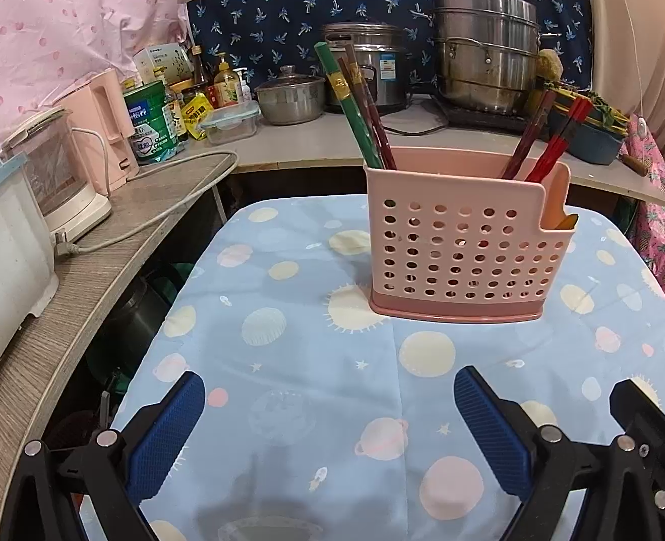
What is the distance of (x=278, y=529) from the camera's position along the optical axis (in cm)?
15.6

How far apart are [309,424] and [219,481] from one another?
87mm

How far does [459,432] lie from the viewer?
7.79 inches

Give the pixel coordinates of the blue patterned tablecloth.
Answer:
(326, 382)

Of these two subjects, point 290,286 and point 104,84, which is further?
point 104,84

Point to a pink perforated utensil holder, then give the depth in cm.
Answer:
(465,240), 22.6 cm

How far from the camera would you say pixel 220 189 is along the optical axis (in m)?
0.604

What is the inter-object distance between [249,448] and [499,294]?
25.0cm

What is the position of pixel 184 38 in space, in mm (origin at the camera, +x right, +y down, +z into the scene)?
(-549, -881, 825)

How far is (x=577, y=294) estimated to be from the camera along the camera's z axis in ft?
0.912

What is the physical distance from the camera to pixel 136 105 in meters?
0.535

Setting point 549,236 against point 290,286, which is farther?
point 290,286

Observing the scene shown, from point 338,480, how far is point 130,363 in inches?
18.09

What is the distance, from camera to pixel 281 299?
0.325m

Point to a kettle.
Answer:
(59, 175)

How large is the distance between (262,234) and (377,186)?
0.799 ft

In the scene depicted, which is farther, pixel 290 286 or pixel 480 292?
pixel 290 286

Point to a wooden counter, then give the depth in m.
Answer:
(74, 276), 0.299 m

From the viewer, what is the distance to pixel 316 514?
0.539 ft

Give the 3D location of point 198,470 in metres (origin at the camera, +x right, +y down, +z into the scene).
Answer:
(-0.105, 0.157, 0.190)

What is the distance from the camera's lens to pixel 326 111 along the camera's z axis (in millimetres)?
806
